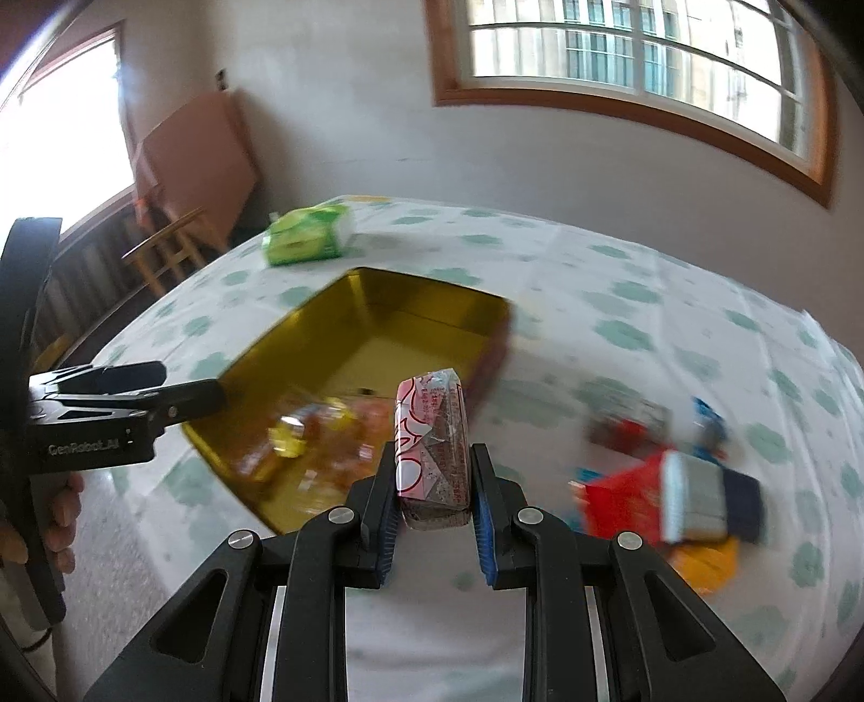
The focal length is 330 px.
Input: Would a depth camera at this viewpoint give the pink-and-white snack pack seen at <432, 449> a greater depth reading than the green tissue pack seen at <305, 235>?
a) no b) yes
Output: a
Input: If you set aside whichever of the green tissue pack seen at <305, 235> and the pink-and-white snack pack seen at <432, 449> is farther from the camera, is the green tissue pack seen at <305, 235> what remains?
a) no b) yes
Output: a
